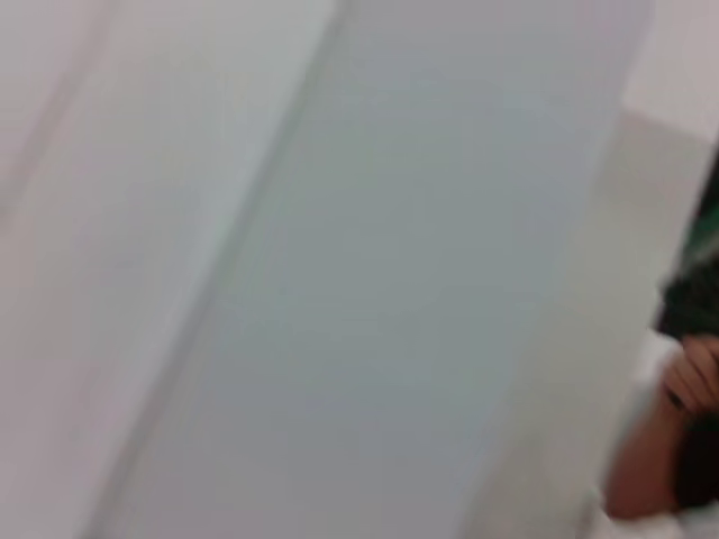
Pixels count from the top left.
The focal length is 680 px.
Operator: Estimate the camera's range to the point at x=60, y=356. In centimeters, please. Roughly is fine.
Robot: I'd estimate 58 cm.
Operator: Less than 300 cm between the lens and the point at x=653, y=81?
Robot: Yes.
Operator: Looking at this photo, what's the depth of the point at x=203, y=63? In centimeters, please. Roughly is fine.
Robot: The depth is 62 cm.
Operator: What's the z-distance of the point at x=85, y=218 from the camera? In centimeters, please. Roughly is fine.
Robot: 55 cm from the camera.
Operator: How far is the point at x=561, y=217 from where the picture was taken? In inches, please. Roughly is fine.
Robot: It's roughly 32 in from the lens.
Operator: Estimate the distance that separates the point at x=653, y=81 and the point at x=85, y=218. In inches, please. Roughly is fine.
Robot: roughly 63 in
